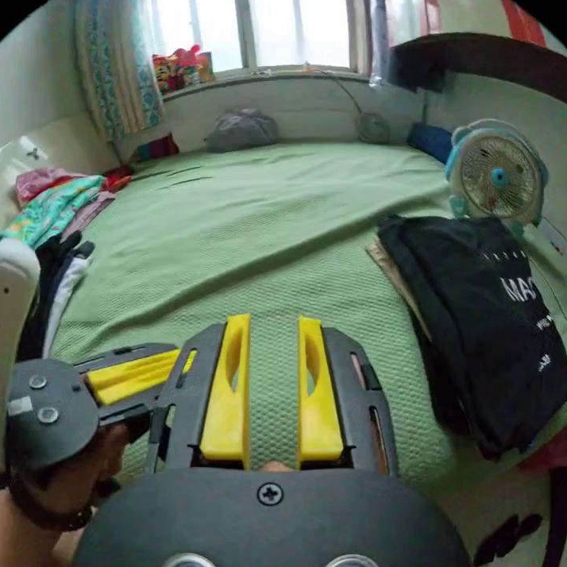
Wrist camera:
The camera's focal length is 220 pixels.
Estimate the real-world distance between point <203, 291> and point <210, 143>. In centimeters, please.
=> 123.8 centimetres
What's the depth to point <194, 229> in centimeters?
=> 46.7 centimetres
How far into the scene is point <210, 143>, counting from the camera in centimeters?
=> 116.9 centimetres
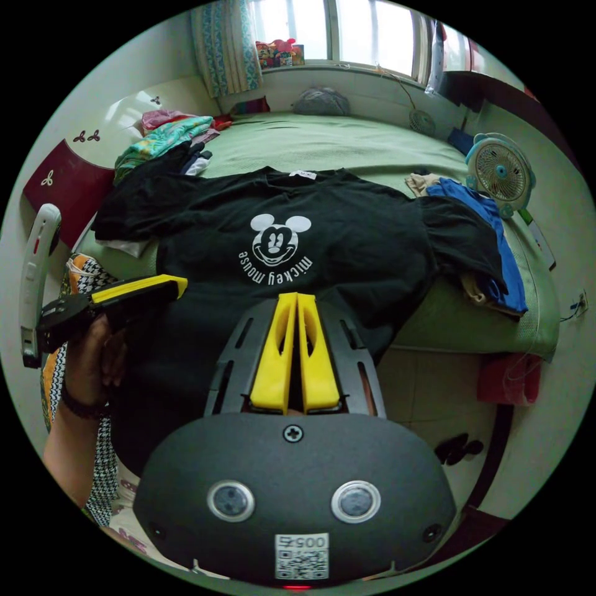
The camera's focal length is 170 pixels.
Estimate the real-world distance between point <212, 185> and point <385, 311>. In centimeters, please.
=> 50.0 centimetres
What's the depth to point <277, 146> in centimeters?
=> 45.5 centimetres
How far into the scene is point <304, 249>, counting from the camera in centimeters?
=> 26.7 centimetres
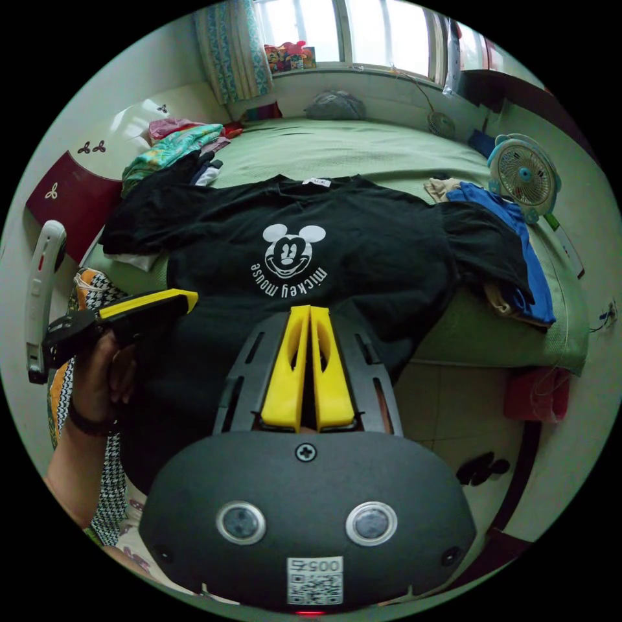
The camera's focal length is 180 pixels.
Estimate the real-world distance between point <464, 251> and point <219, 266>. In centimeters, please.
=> 41.8 centimetres
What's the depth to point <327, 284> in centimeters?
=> 25.4 centimetres
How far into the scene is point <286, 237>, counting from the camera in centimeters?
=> 29.3 centimetres
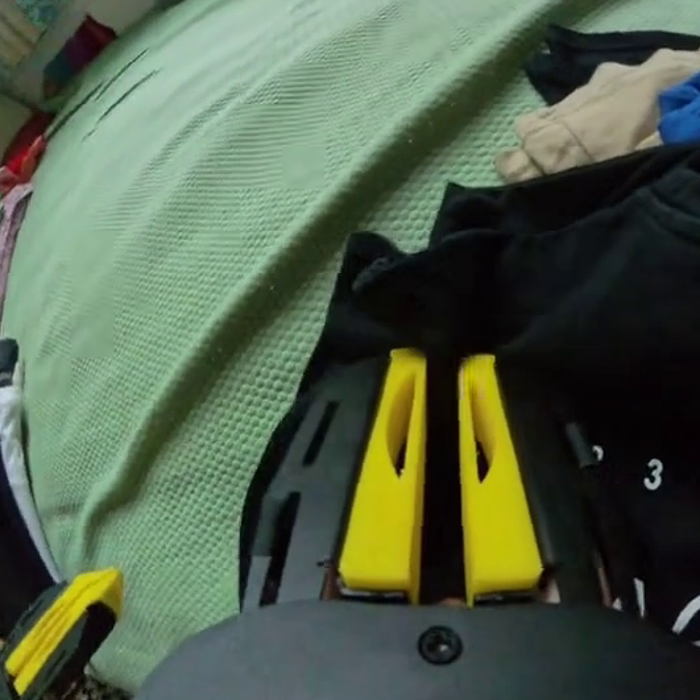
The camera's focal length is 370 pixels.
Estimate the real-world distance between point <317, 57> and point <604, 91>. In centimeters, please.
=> 27.0 centimetres
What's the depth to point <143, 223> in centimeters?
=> 34.2 centimetres
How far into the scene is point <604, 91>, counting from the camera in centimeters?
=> 13.0 centimetres
